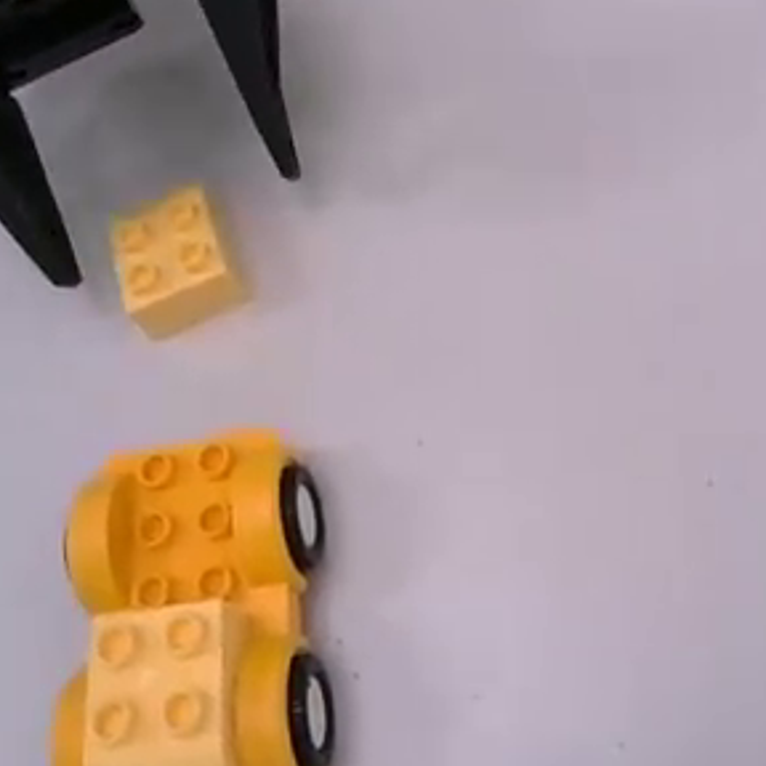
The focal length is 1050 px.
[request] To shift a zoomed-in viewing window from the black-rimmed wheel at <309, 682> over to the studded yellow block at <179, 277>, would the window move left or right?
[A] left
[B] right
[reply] A
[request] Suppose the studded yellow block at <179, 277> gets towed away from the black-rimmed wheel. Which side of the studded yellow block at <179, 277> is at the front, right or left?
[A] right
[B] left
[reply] B
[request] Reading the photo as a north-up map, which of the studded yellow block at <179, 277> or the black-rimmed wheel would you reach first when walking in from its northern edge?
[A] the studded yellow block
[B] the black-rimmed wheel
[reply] A
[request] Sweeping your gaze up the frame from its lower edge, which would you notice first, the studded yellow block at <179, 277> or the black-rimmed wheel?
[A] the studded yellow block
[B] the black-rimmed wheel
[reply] B
